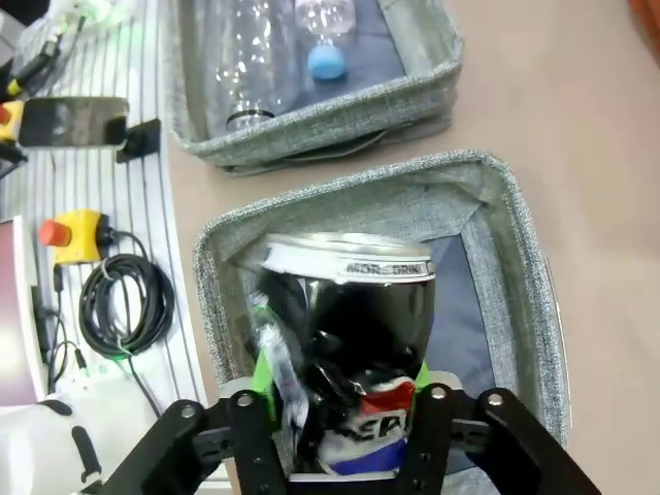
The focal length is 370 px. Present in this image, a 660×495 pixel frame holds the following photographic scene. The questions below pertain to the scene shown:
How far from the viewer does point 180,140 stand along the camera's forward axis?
0.25 meters

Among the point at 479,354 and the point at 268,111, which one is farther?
the point at 268,111

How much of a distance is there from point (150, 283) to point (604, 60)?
616mm

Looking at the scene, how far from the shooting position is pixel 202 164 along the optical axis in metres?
0.33

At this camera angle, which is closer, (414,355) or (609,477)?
(414,355)

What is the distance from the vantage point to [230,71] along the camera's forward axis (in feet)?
1.09

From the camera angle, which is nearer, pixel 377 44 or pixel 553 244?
pixel 553 244

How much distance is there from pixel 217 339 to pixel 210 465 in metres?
0.14

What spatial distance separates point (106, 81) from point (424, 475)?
719 mm

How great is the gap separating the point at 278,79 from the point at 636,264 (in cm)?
38.5

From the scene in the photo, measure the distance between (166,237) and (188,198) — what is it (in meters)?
0.18

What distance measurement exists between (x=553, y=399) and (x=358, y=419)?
0.18m

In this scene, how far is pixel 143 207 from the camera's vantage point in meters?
0.49

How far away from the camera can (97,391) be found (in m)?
0.38

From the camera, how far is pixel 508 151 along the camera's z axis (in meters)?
0.30

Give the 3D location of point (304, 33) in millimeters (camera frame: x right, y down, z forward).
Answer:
(-27, -221, 330)

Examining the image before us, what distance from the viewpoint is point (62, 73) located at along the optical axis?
0.55m

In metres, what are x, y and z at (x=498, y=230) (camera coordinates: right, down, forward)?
(0.131, -0.018, 0.272)

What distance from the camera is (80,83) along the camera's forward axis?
1.779ft

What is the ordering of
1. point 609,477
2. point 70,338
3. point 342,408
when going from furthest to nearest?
point 70,338
point 609,477
point 342,408

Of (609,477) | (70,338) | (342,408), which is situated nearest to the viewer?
(342,408)

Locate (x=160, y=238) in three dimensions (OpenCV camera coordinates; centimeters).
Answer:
(-23.8, -2.1, 48.4)

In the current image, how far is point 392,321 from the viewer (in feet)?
0.35
